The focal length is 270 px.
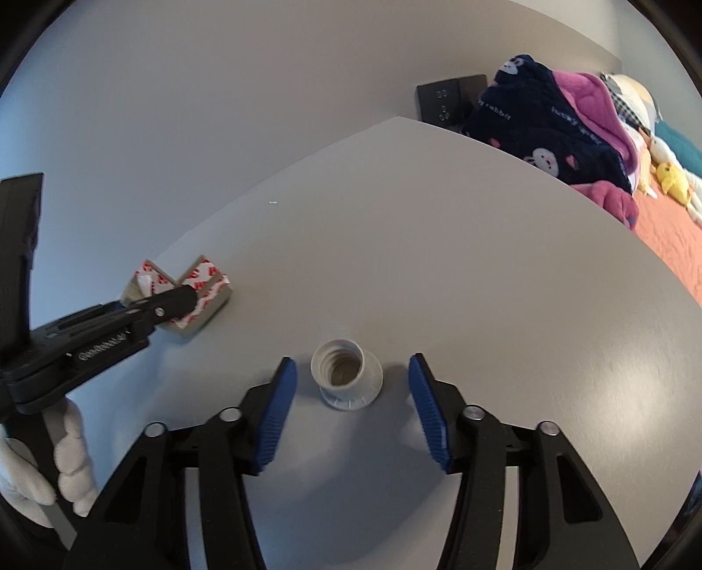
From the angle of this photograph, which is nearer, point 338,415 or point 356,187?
point 338,415

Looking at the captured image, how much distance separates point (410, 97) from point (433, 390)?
386 millimetres

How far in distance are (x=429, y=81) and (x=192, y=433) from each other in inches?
18.02

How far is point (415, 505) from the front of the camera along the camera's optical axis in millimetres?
91

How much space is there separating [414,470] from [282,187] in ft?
0.896

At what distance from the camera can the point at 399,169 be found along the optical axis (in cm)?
23.1

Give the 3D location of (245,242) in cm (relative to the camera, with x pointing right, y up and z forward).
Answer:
(-9.6, 4.7, 22.5)

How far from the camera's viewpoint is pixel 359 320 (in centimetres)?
15.3

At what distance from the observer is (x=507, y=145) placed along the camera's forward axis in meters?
0.290

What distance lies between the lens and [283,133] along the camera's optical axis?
261mm

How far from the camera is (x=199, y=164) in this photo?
231mm

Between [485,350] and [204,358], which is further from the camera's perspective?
[204,358]

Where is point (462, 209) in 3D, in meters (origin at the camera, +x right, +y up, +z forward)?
(0.082, 0.064, 0.184)

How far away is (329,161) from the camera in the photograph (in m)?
0.272

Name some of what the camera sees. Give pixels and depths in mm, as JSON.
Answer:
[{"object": "grey table", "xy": [483, 307], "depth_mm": 138}, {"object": "white lamp socket", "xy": [346, 373], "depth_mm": 126}]

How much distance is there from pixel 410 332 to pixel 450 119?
39.1cm

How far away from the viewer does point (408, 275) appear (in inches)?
6.40
